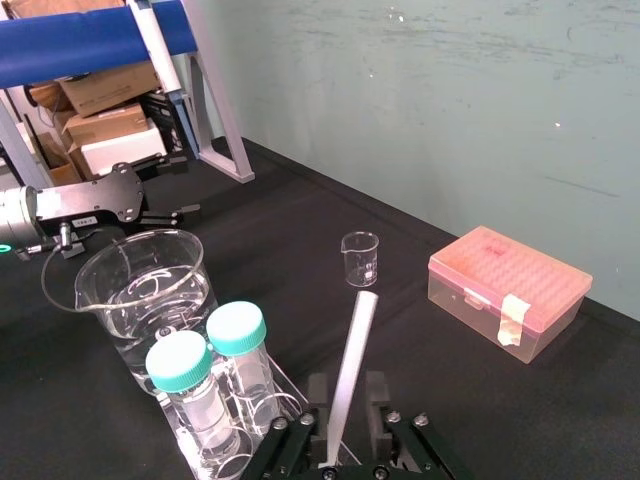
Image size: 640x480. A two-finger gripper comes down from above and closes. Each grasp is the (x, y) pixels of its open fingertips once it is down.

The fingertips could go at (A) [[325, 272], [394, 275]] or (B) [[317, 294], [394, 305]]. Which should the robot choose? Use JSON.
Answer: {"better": "A", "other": "misses"}

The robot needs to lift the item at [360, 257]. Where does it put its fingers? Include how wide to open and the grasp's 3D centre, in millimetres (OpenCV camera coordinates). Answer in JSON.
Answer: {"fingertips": [[333, 264], [388, 263]], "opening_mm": 60, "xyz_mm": [40, 19, 433]}

